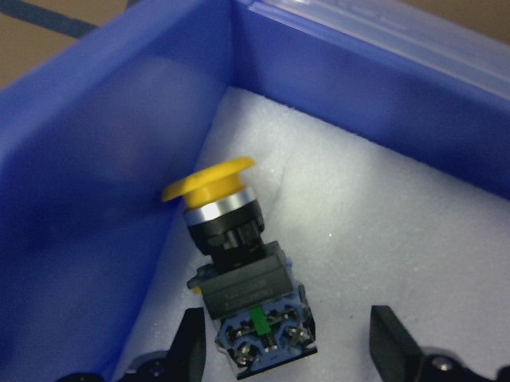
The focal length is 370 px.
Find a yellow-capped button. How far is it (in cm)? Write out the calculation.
Pixel: (217, 182)
Endpoints: (203, 169), (215, 199)
Span in the image = √((215 − 203)² + (199 − 169)²) = 32 px
True span ≈ 1.3 cm
Distance from the camera = focal length × true span / span in the image = 370 × 1.3 / 32 = 15.0 cm
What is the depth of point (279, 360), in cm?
16.0
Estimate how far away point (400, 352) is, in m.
0.122
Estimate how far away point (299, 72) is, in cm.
16.3
